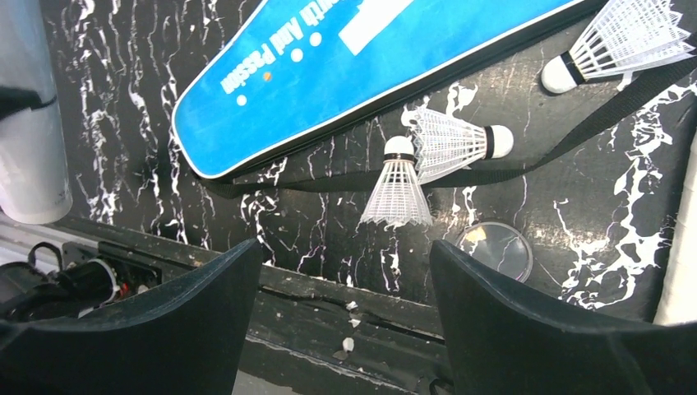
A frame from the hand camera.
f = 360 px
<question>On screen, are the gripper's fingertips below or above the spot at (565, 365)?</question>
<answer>The gripper's fingertips appear above the spot at (565, 365) in the image.</answer>
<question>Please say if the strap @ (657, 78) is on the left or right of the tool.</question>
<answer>Right!</answer>
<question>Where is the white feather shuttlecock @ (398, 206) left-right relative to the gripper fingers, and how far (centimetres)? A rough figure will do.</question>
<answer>Probably 4 cm right.</answer>
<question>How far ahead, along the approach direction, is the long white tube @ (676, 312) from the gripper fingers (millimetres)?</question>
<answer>24 mm from the fingertips.</answer>
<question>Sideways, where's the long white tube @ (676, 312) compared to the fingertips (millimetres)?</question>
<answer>240 mm right to line up with the long white tube @ (676, 312).</answer>
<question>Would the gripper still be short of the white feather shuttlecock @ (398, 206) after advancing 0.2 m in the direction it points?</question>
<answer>No</answer>
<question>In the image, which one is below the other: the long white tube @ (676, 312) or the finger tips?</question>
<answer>The long white tube @ (676, 312) appears below the finger tips in the image.</answer>
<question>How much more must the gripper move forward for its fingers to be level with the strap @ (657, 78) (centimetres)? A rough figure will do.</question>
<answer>Around 15 cm to go.</answer>
